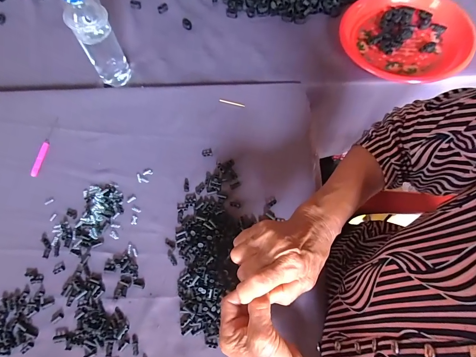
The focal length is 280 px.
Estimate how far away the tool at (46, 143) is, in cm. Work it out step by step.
Opposite edges: (58, 118), (32, 177)
Real size across the line of sight ≈ 10.9 cm
Apparent size = √((58 − 32)² + (177 − 118)²) = 64 px
Distance = focal length × real size / apparent size = 280 × 10.9 / 64 = 47.7 cm
